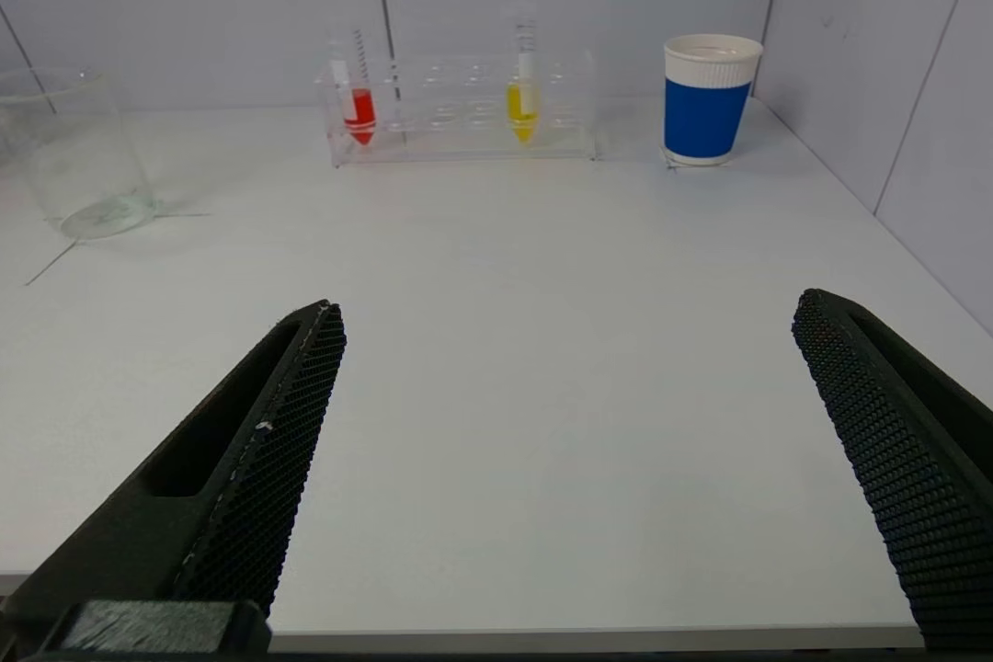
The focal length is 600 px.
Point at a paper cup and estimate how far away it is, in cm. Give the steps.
Location: (713, 61)
Edge pixels: (665, 99), (746, 100)
Size in the image = √((746 − 665)² + (100 − 99)²) = 81 px
Real size ≈ 6.4 cm
Distance from the camera = focal length × real size / size in the image = 600 × 6.4 / 81 = 47.4 cm
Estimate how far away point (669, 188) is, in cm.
48.2
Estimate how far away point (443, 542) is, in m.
0.237
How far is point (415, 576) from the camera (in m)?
0.226
